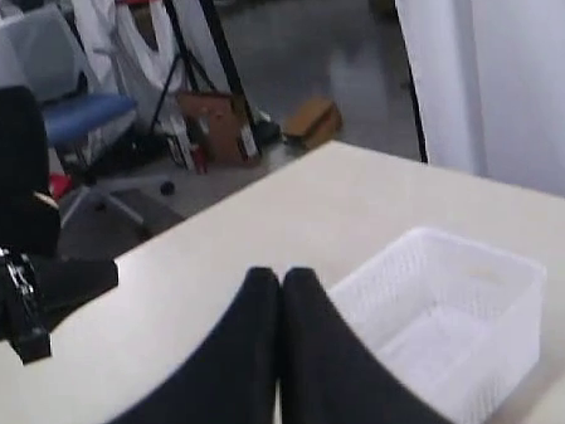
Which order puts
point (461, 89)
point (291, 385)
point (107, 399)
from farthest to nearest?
point (461, 89) → point (107, 399) → point (291, 385)

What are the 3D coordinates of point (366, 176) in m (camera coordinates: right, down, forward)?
(0.137, -0.057, 1.008)

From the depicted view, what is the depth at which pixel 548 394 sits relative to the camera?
1.853 ft

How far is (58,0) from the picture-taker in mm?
2861

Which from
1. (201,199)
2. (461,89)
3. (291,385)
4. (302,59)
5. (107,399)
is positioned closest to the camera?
(291,385)

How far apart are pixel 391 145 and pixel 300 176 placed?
5.860ft

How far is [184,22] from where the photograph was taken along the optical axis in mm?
2991

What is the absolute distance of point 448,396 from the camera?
506 mm

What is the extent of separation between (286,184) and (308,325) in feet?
3.135

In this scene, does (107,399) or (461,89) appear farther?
(461,89)

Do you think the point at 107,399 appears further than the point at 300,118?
No

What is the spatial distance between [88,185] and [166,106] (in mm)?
567

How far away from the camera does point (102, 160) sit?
3252 mm

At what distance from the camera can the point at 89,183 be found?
10.378 ft

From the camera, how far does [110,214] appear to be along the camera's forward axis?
9.524 feet

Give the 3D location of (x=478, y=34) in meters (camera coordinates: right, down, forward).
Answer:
(0.352, -0.318, 1.104)

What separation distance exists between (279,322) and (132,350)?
68.8 cm

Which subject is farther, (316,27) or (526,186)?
(316,27)

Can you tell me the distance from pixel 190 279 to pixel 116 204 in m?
2.119

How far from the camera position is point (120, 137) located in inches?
129.13

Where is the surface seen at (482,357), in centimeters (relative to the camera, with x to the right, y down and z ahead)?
(16.3, 11.8, 52.7)

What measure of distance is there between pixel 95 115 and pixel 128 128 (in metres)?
0.703

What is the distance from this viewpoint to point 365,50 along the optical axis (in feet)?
13.655
